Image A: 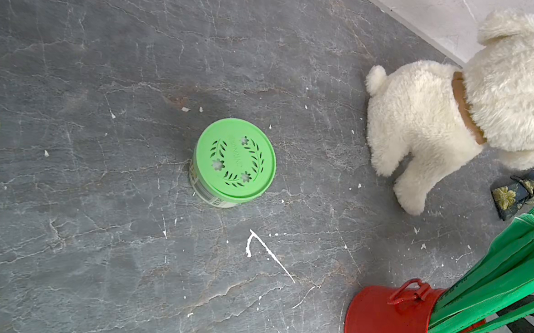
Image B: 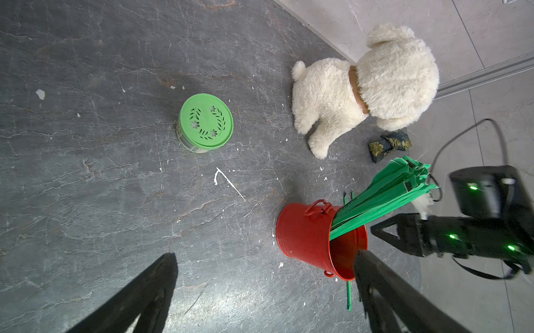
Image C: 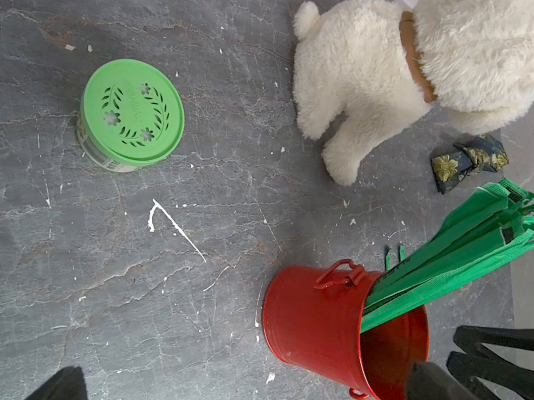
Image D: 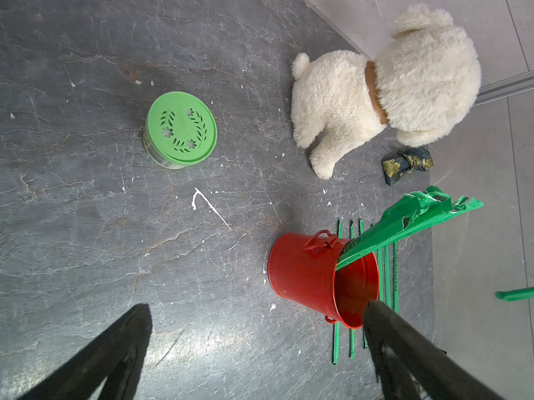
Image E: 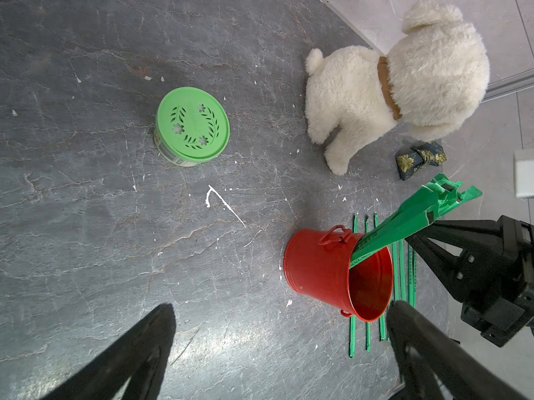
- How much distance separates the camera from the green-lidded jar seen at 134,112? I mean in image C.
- 22.1 cm
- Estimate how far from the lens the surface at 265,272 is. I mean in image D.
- 32.5 cm
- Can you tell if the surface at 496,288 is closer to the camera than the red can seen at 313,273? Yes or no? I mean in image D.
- no
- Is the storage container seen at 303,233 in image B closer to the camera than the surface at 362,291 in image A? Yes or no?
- yes
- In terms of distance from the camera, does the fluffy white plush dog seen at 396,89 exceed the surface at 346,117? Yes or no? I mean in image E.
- no
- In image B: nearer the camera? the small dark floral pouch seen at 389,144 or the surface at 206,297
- the surface at 206,297
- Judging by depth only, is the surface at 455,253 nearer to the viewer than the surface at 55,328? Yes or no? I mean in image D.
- no
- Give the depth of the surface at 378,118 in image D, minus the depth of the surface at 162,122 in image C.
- 8.4 cm
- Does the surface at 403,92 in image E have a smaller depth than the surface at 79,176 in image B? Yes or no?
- no
